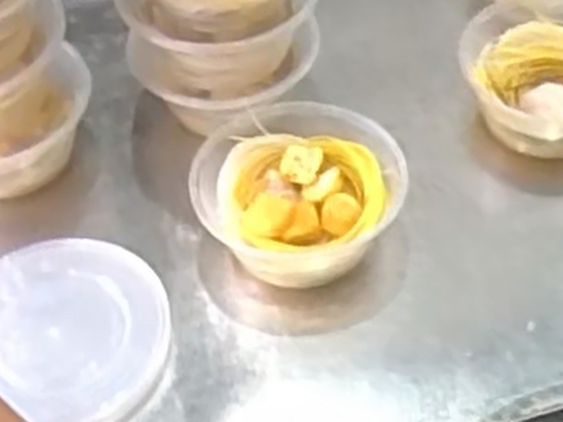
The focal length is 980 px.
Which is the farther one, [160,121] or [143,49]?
[160,121]

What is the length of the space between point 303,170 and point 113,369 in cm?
22.4

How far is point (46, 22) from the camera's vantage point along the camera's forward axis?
2.745 ft

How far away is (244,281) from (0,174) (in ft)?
0.775

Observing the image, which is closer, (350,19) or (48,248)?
(48,248)

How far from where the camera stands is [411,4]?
3.395 ft

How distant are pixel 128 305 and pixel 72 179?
0.523 ft

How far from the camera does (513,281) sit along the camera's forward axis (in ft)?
2.640

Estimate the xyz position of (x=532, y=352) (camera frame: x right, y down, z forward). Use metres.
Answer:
(0.194, 0.109, 0.758)

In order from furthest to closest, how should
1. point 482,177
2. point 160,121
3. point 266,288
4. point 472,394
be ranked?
point 160,121 → point 482,177 → point 266,288 → point 472,394

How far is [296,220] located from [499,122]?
23.4cm

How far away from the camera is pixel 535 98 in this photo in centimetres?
90.9

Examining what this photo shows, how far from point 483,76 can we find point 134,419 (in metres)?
0.441

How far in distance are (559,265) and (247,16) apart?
0.331 m

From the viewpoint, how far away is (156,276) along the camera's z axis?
2.624 feet

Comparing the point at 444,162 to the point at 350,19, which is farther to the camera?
the point at 350,19

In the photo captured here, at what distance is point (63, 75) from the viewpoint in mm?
873

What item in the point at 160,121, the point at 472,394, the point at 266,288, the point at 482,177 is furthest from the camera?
the point at 160,121

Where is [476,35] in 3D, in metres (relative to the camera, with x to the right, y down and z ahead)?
(0.184, -0.164, 0.917)

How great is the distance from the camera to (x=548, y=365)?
2.450 ft

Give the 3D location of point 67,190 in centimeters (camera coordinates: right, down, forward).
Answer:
(-19.2, -1.8, 88.6)

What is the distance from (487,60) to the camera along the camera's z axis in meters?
0.924

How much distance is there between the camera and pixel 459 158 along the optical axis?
0.903m
